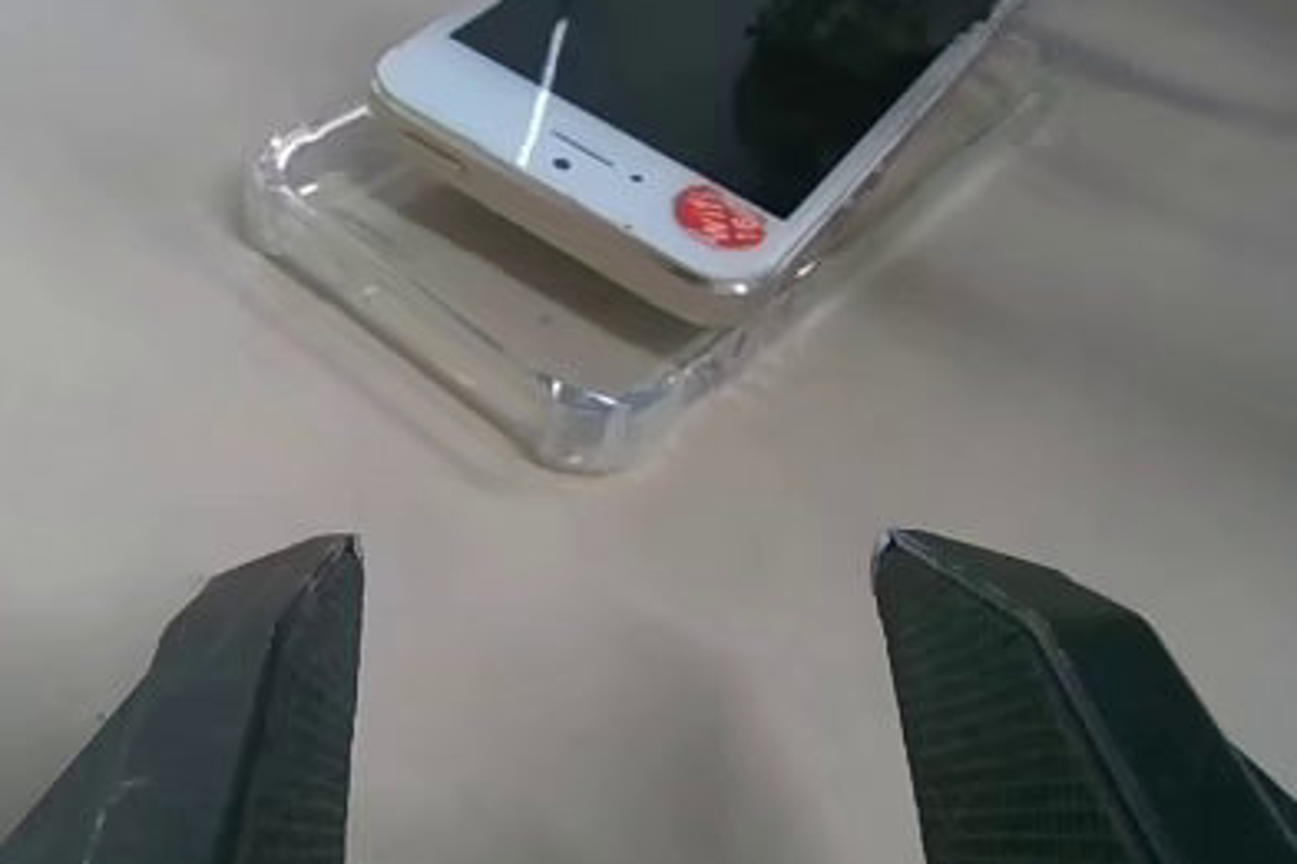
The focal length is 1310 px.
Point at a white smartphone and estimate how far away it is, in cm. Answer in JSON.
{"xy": [593, 104], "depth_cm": 16.1}
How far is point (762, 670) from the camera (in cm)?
13.2
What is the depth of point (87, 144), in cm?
17.0
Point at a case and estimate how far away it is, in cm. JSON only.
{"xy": [564, 359], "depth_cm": 15.6}
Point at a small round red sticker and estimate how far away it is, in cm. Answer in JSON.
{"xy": [706, 210], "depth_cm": 15.2}
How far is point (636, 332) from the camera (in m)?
0.159
